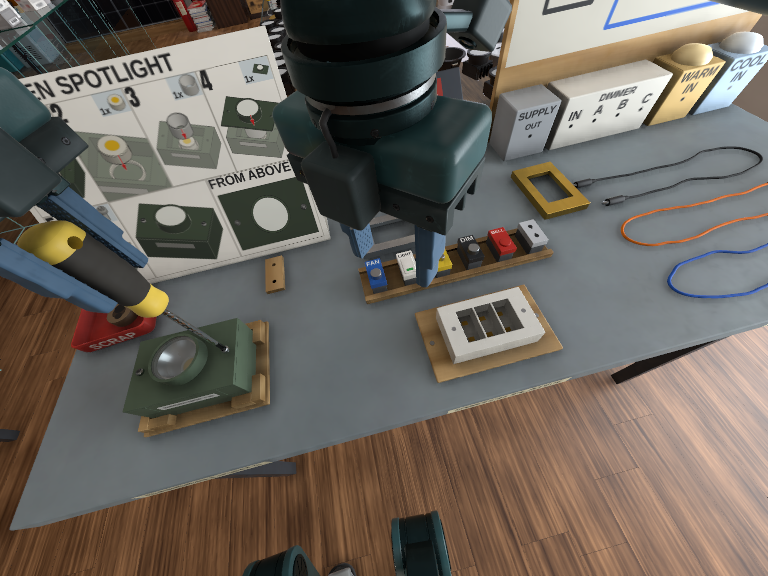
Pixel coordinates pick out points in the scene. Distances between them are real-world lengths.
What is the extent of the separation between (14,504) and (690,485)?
233.8cm

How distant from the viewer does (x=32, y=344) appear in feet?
4.767

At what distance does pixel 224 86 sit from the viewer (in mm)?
407

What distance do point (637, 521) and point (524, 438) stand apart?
0.352 m

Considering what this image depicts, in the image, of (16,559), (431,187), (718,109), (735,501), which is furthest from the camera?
(16,559)

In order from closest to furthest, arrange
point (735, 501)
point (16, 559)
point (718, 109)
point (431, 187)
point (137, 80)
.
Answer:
point (431, 187) → point (137, 80) → point (718, 109) → point (735, 501) → point (16, 559)

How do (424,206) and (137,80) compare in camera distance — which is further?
(137,80)

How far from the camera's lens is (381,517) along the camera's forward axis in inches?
37.01

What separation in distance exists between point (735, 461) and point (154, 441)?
1557 millimetres

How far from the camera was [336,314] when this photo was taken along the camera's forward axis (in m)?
0.443

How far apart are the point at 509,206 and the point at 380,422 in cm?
42.5

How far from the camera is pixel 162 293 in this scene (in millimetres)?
265

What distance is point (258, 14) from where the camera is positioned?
12.979 feet

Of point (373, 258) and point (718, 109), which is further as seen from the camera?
point (718, 109)

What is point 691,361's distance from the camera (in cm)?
109.1

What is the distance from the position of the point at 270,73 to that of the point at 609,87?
0.576m

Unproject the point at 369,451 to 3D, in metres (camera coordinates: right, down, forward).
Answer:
(-0.052, 0.589, 1.044)

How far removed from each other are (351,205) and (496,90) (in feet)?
1.855

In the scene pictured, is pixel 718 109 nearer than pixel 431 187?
No

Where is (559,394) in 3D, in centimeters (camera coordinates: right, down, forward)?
(65.3, 39.7, 107.8)

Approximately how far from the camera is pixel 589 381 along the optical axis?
1.091 meters

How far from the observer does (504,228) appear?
499mm

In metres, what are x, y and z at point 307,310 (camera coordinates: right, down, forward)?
(-0.119, 0.035, 0.452)
